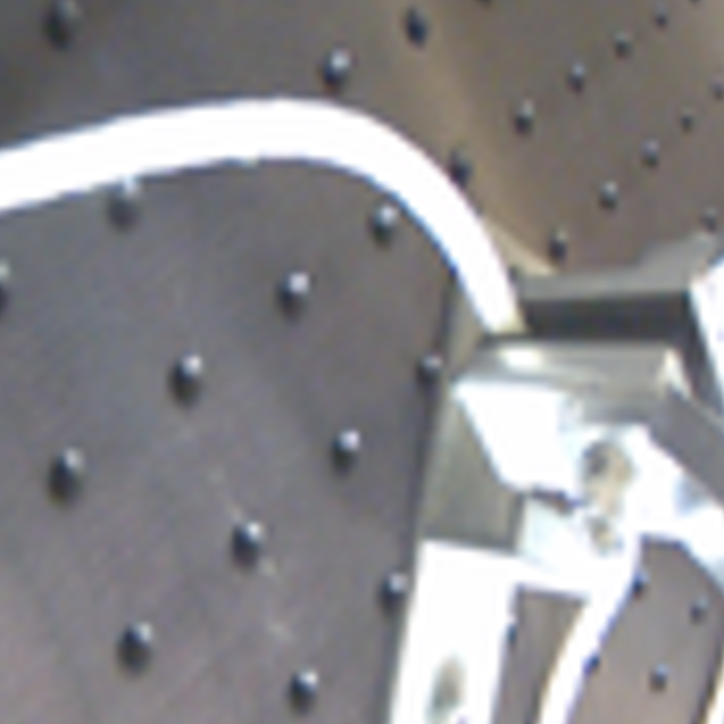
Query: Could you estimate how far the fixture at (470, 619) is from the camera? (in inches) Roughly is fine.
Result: That's 7 in.
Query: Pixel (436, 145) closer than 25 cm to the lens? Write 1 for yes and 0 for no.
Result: 1
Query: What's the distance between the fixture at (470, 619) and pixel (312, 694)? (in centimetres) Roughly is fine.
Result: Looks like 4 cm.
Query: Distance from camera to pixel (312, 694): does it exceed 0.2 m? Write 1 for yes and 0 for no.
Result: 0
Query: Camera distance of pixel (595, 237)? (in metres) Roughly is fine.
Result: Approximately 0.22 m.
